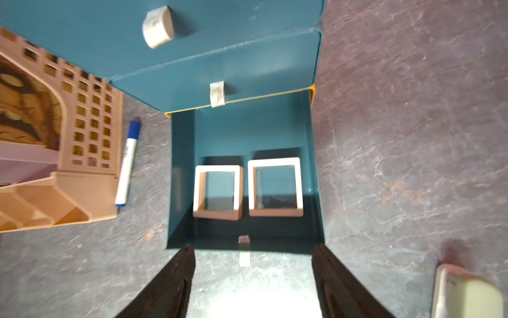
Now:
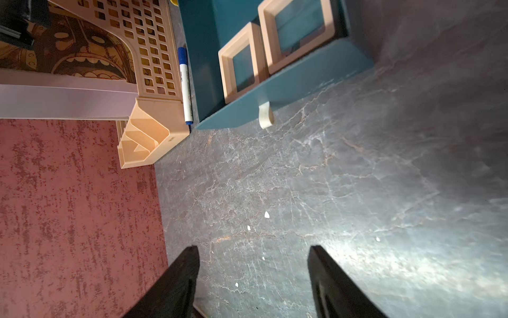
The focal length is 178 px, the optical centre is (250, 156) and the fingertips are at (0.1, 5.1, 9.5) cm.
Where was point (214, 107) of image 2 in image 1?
[180, 219]
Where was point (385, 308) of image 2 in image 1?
out of view
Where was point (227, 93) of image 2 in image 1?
[197, 208]
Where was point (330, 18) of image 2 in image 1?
[301, 206]
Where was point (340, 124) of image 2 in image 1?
[294, 267]
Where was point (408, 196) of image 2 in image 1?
out of view
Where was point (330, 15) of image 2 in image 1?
[301, 204]
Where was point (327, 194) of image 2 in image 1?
out of view
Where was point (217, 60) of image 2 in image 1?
[190, 169]
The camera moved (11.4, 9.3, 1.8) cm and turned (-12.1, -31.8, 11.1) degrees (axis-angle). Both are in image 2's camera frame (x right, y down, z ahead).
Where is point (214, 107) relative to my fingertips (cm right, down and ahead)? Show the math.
Same point in image 1: (180, 219)
Lens distortion: small
With the camera's turn undone = (180, 219) rotated by (12.1, 31.8, -11.1) degrees = (292, 179)
Shift in x = 292 - 214 = 78 px
Pixels from centre = 292 - 250 = 42 px
Depth = (focal length · move right - pixels from centre · move ahead) / shift = (178 · 11.4 - 42 · 1.8) / 78 = (2029.2 - 75.6) / 78 = 1953.6 / 78 = 25.0 cm
Right of the camera ≈ -5.1 cm
Down from the camera ≈ -6.3 cm
Offset = (right, down, depth) - fingertips = (-5.1, -6.3, 25.0) - (0.1, 5.1, 9.5) = (-5.2, -11.4, 15.5) cm
Between the fingers? no
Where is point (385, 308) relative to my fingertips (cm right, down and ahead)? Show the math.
Same point in image 1: out of view, so can't triangulate
Depth by eye ≈ 15.1 cm
Right of the camera ≈ 11.5 cm
Down from the camera ≈ 12.1 cm
Offset = (right, down, depth) - fingertips = (11.5, 12.1, 15.1) - (0.1, 5.1, 9.5) = (11.4, 7.0, 5.6) cm
Between the fingers? no
